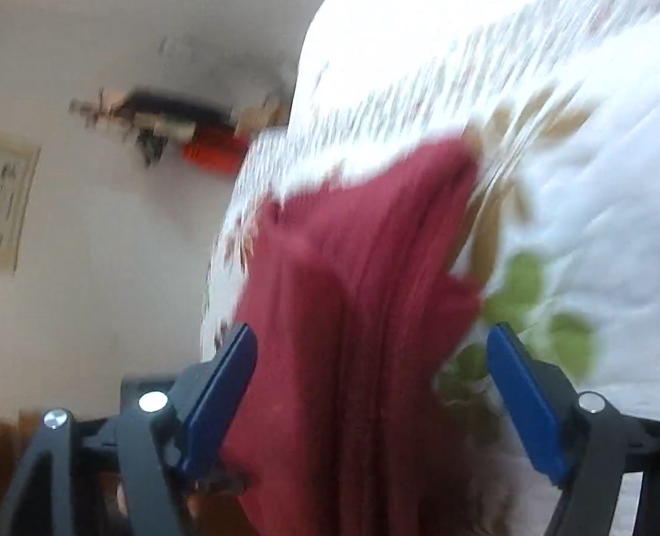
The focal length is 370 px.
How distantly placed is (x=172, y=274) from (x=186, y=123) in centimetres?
105.0

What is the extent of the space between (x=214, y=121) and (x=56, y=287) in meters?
1.576

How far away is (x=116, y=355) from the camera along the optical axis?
2283mm

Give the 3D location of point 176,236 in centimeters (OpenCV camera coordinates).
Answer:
(-110.6, -20.6, 250.8)

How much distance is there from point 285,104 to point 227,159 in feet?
2.350

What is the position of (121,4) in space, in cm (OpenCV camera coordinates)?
(-156.0, -177.3, 181.7)

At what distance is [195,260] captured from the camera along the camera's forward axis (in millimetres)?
2598

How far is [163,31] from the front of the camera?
219.3 cm

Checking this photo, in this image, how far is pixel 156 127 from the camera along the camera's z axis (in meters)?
2.092

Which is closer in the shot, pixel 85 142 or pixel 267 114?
pixel 85 142

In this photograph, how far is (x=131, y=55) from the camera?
210.7cm

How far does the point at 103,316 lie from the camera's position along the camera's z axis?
2236 mm

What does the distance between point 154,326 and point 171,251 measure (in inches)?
21.87

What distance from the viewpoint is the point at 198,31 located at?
7.365 ft

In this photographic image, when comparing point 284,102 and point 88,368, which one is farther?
point 284,102

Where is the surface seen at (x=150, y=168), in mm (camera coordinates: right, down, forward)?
(-1287, -668, 2350)

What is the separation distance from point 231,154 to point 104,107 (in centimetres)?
99.7

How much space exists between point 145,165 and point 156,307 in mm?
995

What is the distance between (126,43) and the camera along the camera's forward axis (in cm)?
206.3

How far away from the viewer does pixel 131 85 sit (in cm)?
215.4

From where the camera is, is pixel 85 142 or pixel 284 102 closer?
pixel 85 142
